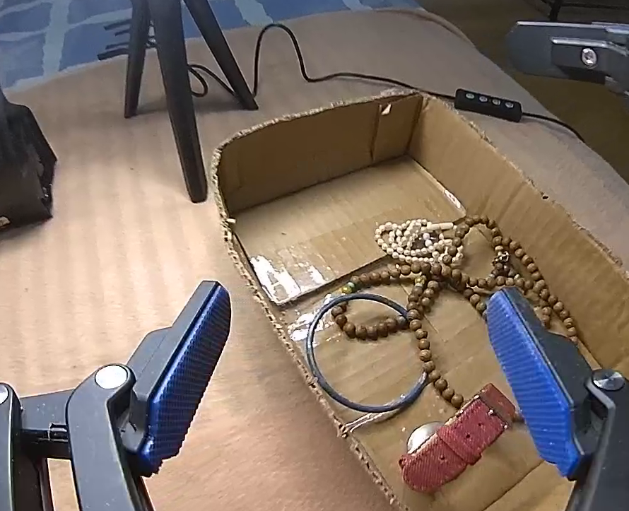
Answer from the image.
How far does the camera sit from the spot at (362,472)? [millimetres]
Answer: 206 mm
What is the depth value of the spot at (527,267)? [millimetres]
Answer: 261 mm
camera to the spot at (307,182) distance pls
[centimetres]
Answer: 30.6 cm
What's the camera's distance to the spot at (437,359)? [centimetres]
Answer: 23.9 cm
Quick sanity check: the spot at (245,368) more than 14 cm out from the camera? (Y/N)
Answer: Y
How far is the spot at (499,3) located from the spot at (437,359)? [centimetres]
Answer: 169.1 cm
